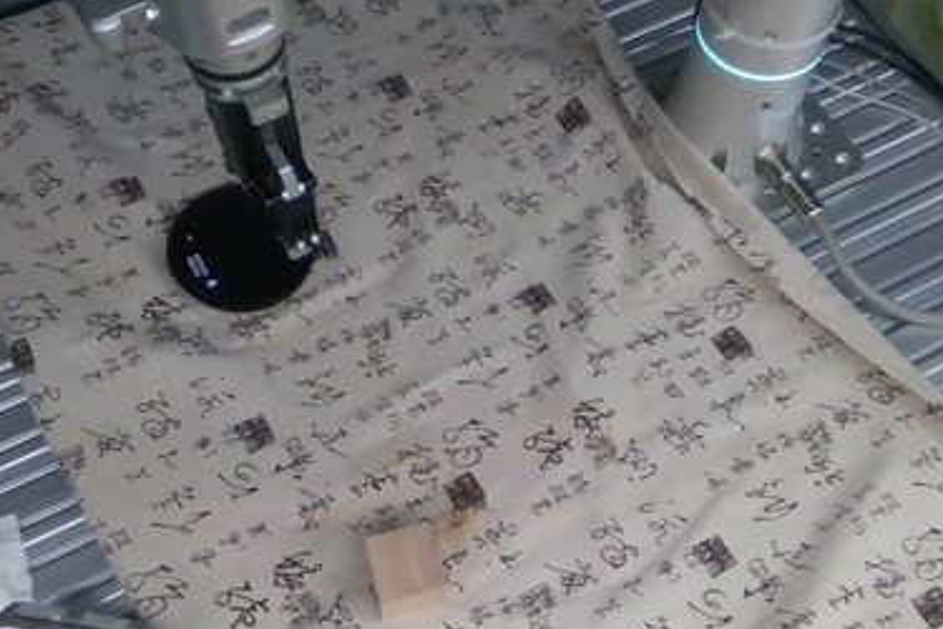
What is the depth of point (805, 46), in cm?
104.8
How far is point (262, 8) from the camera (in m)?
0.722
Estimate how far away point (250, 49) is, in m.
0.741
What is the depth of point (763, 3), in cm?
100.4
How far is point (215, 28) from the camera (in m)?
0.719
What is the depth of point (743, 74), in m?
1.079
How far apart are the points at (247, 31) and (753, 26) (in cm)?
50.2
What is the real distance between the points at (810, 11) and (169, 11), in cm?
57.1
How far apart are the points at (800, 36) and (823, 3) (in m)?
0.038
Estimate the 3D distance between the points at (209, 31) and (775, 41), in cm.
54.4
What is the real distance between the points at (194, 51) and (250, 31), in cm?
3.9
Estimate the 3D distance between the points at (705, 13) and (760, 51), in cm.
6.6
